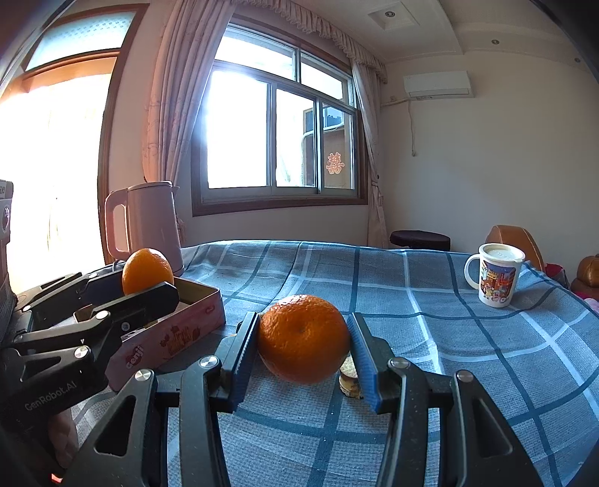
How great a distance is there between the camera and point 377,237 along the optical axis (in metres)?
2.395

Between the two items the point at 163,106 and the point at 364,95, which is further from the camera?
the point at 364,95

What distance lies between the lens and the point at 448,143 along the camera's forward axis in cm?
181.7

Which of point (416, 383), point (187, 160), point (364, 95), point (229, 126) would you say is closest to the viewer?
point (416, 383)

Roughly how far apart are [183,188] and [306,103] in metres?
1.341

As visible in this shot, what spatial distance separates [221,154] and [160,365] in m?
1.396

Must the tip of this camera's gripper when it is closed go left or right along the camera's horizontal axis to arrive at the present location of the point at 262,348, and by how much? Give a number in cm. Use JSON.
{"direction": "left", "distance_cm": 2.0}

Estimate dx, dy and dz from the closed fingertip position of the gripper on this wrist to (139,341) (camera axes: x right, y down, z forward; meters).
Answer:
(-0.169, 0.049, 0.052)

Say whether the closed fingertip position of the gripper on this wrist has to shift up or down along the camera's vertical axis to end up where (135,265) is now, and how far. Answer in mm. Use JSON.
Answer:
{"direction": "up", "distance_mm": 32}

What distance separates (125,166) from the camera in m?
0.836

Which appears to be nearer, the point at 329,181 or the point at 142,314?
the point at 142,314

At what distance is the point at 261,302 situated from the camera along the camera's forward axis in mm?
370

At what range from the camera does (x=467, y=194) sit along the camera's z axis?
1.815 metres

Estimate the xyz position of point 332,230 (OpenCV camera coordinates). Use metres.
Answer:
(0.269, -0.247, 2.042)

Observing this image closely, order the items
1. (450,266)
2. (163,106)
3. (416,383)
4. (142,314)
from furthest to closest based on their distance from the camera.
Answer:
(163,106) → (450,266) → (142,314) → (416,383)

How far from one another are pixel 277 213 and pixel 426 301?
1358 millimetres

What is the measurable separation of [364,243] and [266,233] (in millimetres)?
1302

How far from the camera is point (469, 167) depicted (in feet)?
5.663

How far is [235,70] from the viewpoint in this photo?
1131 millimetres

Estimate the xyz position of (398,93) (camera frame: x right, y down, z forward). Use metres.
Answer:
(1.123, -1.932, 2.007)

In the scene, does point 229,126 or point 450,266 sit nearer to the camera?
point 450,266

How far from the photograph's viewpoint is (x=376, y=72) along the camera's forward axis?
1.948m

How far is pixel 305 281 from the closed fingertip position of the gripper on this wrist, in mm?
306

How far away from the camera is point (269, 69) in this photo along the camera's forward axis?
1.361 m

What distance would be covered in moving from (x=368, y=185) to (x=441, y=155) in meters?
0.902

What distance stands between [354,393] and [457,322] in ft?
0.696

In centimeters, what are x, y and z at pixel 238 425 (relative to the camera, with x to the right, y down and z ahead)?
(-5.1, 13.5, 14.5)
